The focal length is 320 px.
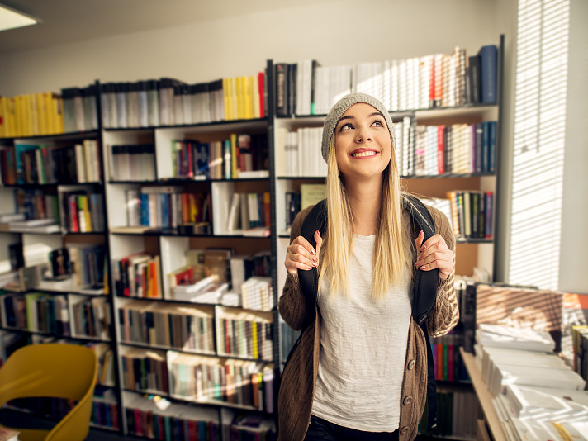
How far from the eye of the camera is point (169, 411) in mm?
2396

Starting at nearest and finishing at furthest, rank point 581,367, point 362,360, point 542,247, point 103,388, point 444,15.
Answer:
point 362,360 → point 581,367 → point 542,247 → point 444,15 → point 103,388

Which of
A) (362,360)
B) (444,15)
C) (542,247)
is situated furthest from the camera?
(444,15)

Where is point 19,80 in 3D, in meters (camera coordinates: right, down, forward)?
(-2.59, -1.32, 2.95)

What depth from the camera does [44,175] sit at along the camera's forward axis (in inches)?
99.3

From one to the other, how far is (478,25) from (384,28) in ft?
1.88

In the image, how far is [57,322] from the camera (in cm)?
256

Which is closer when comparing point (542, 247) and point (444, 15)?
point (542, 247)

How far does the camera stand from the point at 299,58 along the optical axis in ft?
7.73

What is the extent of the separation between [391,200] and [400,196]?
0.23 ft

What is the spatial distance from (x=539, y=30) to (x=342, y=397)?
6.25ft

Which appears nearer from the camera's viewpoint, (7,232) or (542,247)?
(542,247)

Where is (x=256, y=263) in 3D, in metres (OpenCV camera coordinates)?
(-0.27, 0.31, 2.28)

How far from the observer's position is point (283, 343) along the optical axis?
2.14 metres

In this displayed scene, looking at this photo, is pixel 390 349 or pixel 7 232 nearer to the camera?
pixel 390 349

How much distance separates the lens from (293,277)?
110 cm

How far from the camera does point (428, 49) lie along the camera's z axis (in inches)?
84.9

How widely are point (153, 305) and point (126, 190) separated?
914 millimetres

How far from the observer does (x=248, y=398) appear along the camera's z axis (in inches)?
86.6

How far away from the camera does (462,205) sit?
189 cm

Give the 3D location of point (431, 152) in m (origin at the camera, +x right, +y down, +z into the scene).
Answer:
(0.79, -0.39, 1.89)

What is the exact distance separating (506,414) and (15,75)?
4.36 m

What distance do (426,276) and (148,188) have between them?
2047 mm
